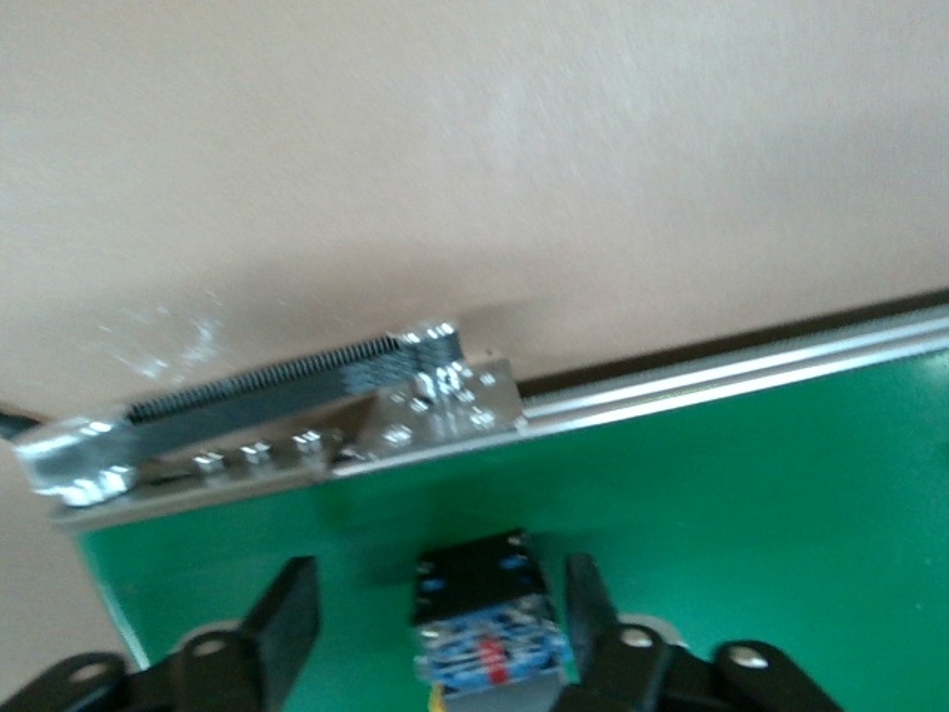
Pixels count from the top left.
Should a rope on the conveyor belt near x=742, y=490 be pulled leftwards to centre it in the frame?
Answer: Yes
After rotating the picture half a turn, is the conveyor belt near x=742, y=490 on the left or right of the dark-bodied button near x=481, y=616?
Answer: Left
